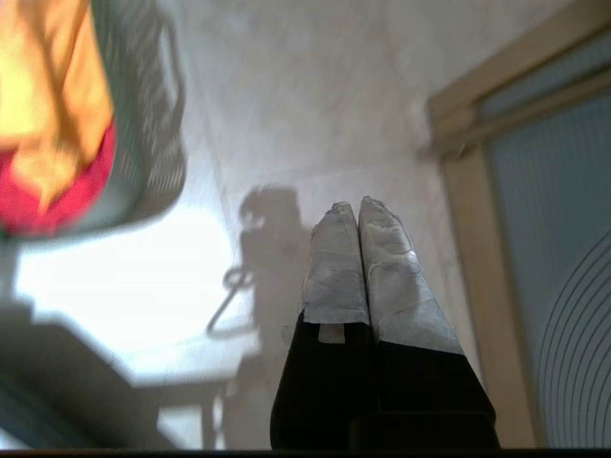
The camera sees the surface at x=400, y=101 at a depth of 71 cm.
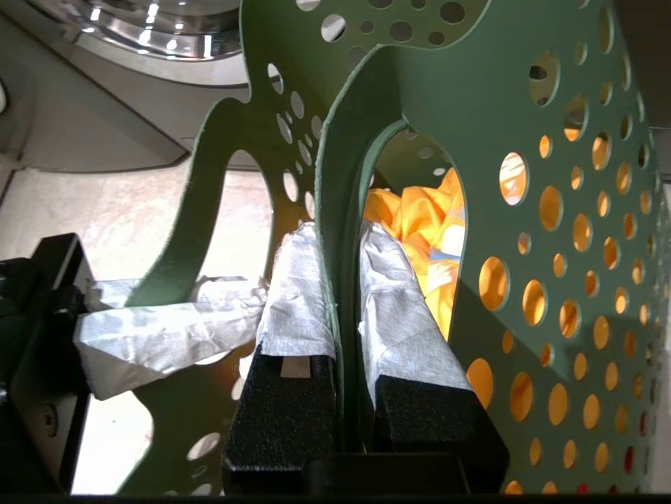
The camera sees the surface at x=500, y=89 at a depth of 15 cm.
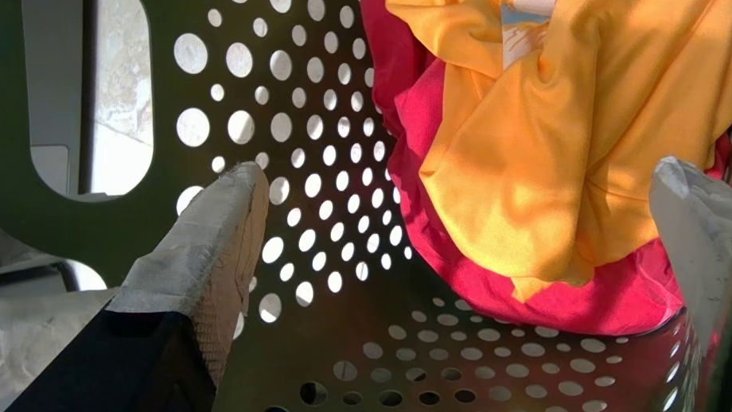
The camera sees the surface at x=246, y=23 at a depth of 25 cm.
